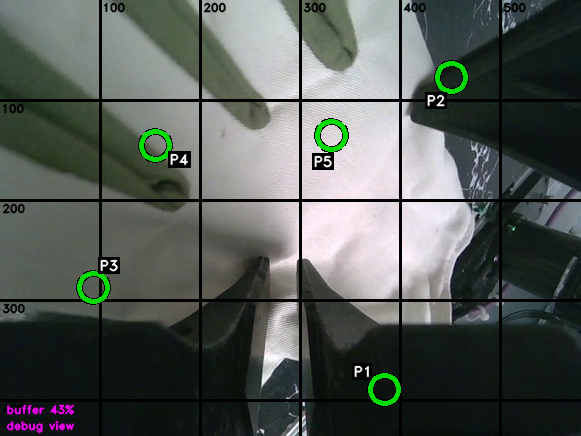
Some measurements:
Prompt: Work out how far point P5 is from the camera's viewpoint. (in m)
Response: About 0.132 meters.

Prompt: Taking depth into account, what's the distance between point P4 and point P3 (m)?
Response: About 0.047 meters.

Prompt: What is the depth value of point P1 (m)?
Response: About 0.033 meters.

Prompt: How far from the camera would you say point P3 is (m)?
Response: About 0.107 meters.

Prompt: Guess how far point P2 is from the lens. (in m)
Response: About 0.121 meters.

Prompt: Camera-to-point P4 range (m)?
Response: About 0.103 meters.

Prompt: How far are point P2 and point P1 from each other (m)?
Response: About 0.120 meters.

